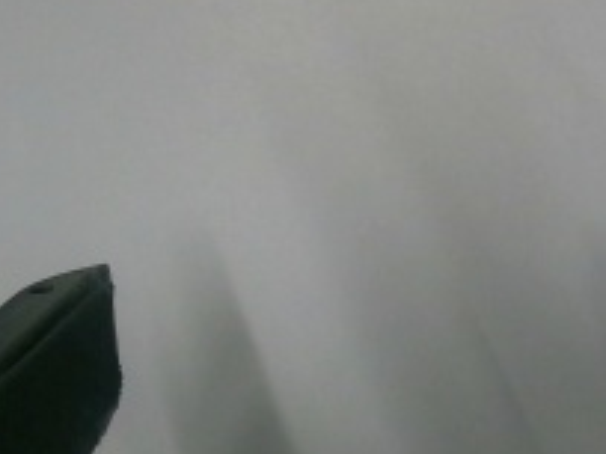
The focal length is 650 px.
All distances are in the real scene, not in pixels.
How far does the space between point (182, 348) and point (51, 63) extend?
84mm

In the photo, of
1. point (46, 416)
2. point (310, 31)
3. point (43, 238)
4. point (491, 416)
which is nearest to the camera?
point (46, 416)

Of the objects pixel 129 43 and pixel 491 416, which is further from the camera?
pixel 129 43

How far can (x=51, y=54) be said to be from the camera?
169 millimetres

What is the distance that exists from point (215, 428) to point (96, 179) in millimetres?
65

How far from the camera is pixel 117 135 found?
0.515 ft

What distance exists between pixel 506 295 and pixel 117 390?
82 mm

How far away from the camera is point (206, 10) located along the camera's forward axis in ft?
0.564

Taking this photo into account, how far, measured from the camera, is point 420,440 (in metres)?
0.122

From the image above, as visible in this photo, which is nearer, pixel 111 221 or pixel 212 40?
pixel 111 221

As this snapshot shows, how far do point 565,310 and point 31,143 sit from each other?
128 millimetres

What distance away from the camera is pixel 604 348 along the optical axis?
12.7 centimetres

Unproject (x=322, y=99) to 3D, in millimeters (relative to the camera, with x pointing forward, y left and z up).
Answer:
(157, -5, 30)

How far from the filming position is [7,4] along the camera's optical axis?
177 mm

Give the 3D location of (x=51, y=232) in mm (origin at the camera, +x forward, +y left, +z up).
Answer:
(147, 56, -2)

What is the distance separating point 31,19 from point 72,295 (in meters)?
0.119

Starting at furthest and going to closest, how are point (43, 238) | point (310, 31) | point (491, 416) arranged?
point (310, 31) > point (43, 238) > point (491, 416)

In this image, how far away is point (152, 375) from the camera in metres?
0.131

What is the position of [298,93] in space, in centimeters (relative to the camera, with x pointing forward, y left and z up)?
(15.9, 0.1, 3.2)

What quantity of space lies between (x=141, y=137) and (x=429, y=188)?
0.226ft

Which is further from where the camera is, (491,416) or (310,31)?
(310,31)

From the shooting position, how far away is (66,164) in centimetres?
15.4

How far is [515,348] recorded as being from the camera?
5.05 inches
